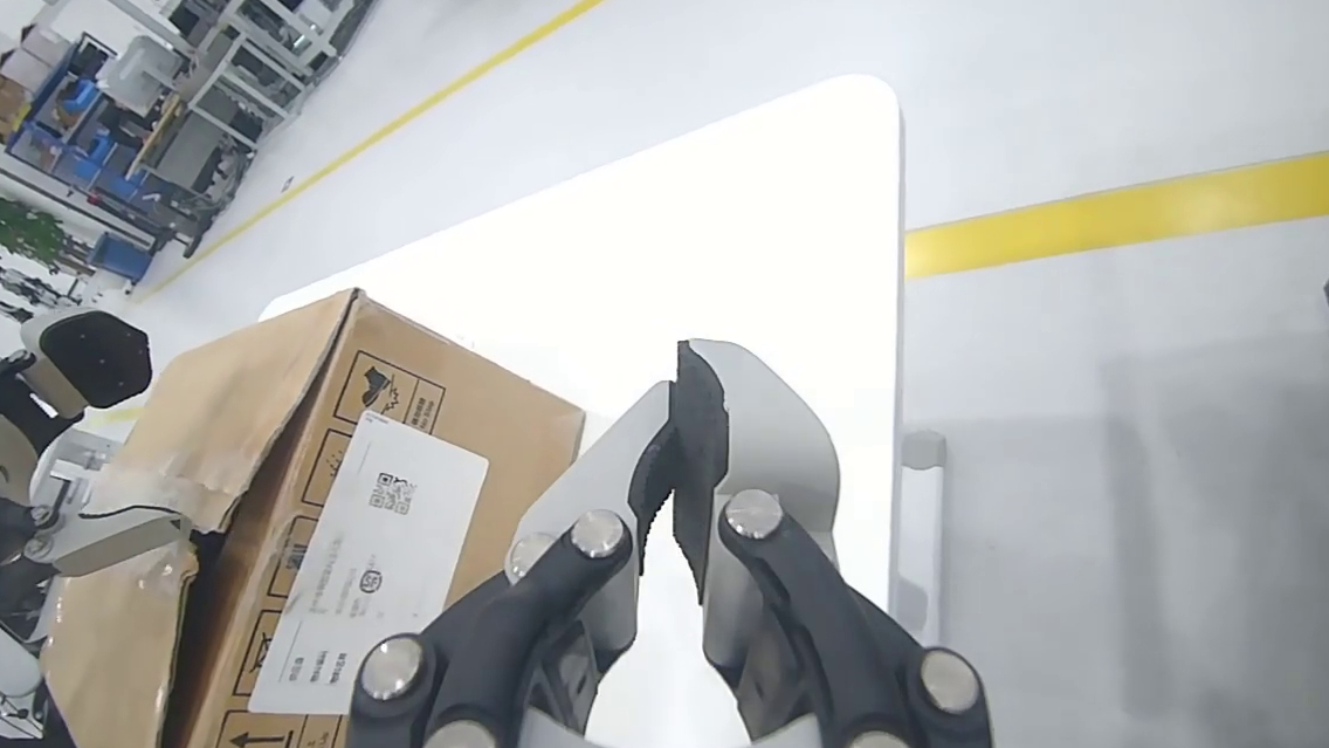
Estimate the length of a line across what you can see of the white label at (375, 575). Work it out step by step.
Real size ≈ 13.3 cm
Endpoints: (323, 714), (428, 435)
Apparent size = √((428 - 323)² + (714 - 435)²) = 298 px
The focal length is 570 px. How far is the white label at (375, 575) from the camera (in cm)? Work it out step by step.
Distance = focal length × real size / apparent size = 570 × 13.3 / 298 = 25.4 cm
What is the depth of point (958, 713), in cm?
6.5
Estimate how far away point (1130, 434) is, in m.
0.698
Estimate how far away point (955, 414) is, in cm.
83.2
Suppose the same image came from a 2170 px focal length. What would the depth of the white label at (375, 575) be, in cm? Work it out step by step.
Distance = focal length × real size / apparent size = 2170 × 13.3 / 298 = 96.8 cm
